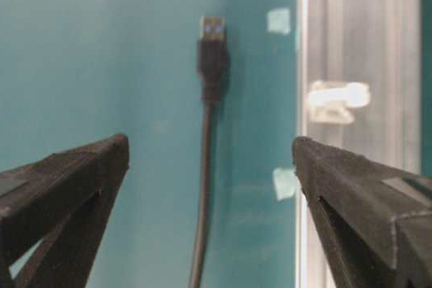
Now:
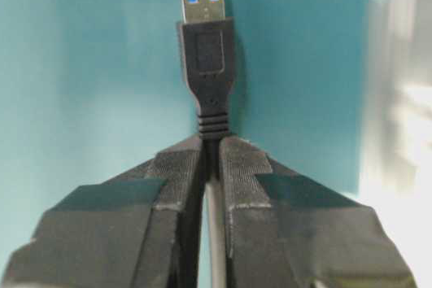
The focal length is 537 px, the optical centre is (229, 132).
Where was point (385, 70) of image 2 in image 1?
[300, 80]
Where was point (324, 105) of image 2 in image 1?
[272, 113]
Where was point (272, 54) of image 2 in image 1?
[243, 81]
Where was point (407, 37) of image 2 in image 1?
[310, 61]
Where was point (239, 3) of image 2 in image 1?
[227, 51]
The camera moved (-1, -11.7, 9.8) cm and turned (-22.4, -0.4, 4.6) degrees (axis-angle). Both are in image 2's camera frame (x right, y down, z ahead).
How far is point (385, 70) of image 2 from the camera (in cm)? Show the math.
In image 1: (300, 80)
Lens distortion: small
Without the rotation = (300, 80) rotated by (22.4, 0.4, -4.6) degrees = (299, -160)
Disparity in y = -160 - 70 = -230 px
Pixels from centre = -160 - 132 = -292 px
Depth = (focal length × move down - pixels from centre × move ahead) / disparity = (537 × (-11.7) - (-292) × 9.8) / (-230) = (-6282.9 - (-2861.6)) / (-230) = -3421.3 / (-230) = 14.9 cm
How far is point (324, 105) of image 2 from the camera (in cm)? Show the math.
In image 1: (272, 113)
Lens distortion: small
Without the rotation = (272, 113) rotated by (22.4, 0.4, -4.6) degrees = (269, -116)
Disparity in y = -116 - 105 = -221 px
Pixels from centre = -116 - 132 = -248 px
Depth = (focal length × move down - pixels from centre × move ahead) / disparity = (537 × (-11.7) - (-248) × 9.8) / (-221) = (-6282.9 - (-2430.4)) / (-221) = -3852.5 / (-221) = 17.4 cm
